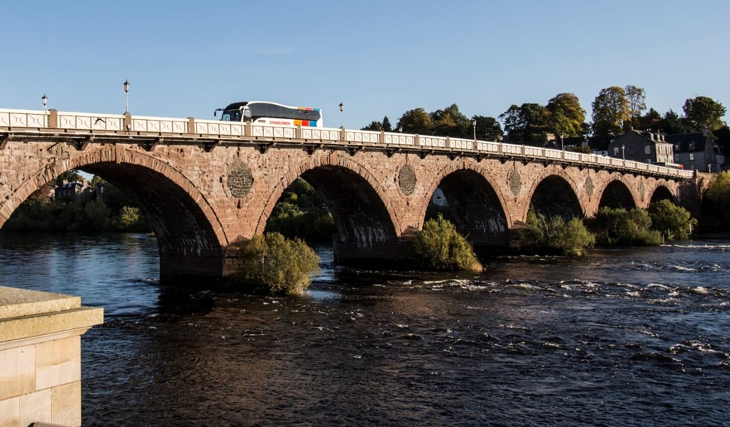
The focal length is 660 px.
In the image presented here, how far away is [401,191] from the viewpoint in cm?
4588

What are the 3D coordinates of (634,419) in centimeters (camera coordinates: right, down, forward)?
(621, 475, 1520)

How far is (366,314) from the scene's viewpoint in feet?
91.0

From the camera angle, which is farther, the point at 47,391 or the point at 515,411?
the point at 515,411

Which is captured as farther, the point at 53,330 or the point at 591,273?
the point at 591,273

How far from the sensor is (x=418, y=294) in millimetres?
32938

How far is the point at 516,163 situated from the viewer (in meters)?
57.9

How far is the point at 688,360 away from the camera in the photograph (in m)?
19.9

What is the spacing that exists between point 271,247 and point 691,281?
22507mm

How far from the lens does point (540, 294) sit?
32.6m

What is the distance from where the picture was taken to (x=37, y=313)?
26.0 feet

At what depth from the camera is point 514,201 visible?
188 ft

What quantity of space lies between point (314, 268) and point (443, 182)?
2625 centimetres

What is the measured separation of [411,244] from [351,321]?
1868 centimetres

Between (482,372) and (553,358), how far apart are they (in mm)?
2725

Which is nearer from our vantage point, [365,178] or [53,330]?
[53,330]

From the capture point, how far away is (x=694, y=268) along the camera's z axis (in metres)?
41.0

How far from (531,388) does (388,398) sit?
3817 mm

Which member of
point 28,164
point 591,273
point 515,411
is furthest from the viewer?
point 591,273

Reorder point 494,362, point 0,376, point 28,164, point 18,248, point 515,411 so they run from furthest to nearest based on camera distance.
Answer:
1. point 18,248
2. point 28,164
3. point 494,362
4. point 515,411
5. point 0,376

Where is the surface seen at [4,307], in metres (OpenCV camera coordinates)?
(-4.15, 1.08, 7.58)

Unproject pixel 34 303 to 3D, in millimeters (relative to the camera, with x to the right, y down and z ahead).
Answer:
(-3935, 1072, 7848)

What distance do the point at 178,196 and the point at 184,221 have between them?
6.32 ft
